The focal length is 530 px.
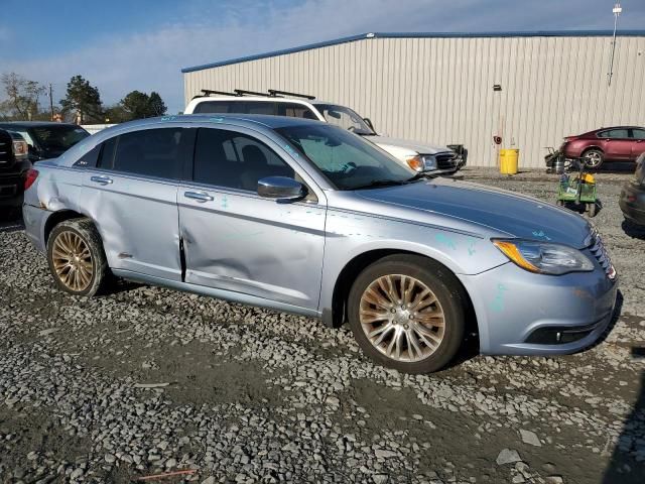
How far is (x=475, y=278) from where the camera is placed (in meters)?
3.03

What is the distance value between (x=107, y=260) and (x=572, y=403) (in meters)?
3.72

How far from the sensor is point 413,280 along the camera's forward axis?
321 centimetres

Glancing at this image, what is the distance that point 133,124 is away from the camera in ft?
15.1

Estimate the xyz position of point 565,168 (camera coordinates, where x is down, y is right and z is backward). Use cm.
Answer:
(-138, 458, -991)

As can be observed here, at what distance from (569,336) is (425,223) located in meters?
1.06

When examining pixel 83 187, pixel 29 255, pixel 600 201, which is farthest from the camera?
pixel 600 201

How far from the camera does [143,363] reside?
138 inches

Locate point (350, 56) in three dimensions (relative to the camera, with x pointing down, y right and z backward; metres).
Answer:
(-7.88, 1.18, -22.42)

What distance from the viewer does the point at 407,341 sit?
10.9 ft

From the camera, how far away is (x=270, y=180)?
11.5 feet

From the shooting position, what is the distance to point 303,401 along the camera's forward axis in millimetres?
3014

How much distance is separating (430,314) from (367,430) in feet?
2.75

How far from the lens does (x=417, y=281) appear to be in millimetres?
3195

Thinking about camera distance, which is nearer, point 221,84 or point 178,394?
point 178,394

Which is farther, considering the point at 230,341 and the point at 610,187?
the point at 610,187

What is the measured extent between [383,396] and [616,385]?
4.74ft

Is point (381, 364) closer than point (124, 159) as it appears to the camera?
Yes

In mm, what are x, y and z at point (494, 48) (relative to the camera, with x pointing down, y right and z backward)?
(-7558, 6729, -20594)

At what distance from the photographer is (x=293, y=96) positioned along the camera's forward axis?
1151 centimetres

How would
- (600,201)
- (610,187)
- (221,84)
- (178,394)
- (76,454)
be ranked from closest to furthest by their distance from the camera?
1. (76,454)
2. (178,394)
3. (600,201)
4. (610,187)
5. (221,84)

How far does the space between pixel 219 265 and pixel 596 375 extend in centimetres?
265

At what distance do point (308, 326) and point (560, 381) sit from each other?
1.83m
